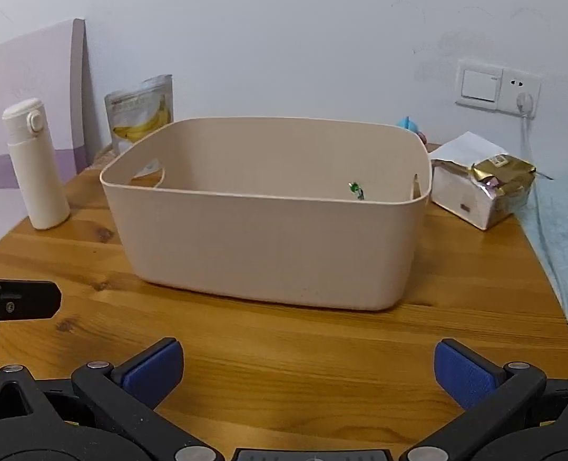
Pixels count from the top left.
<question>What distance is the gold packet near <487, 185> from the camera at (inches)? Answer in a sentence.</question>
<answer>From where the picture was taken, the gold packet near <487, 185> is about 17.5 in away.</answer>
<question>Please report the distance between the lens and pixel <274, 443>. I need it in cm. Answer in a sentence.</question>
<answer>From the viewpoint of this photo, pixel <274, 443> is 24.2 cm away.</answer>
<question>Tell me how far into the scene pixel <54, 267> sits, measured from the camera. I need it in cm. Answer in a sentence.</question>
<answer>Pixel <54, 267> has a depth from the camera of 42.5 cm.</answer>
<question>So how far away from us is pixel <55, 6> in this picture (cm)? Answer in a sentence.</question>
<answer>The distance between the lens and pixel <55, 6> is 70.6 cm.</answer>
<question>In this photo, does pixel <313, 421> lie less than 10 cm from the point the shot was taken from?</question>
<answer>no</answer>
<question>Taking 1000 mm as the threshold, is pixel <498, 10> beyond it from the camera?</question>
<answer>no</answer>
